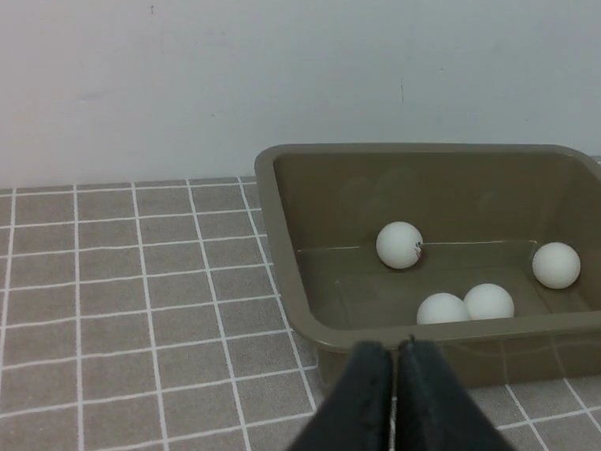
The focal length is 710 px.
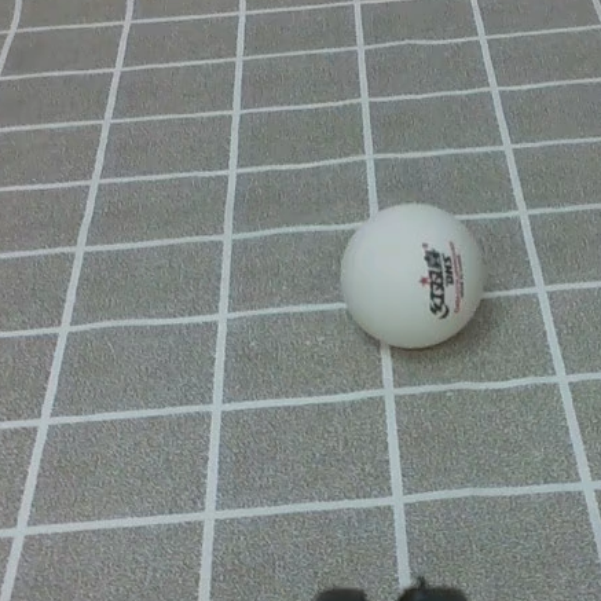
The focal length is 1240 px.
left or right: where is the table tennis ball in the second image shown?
right

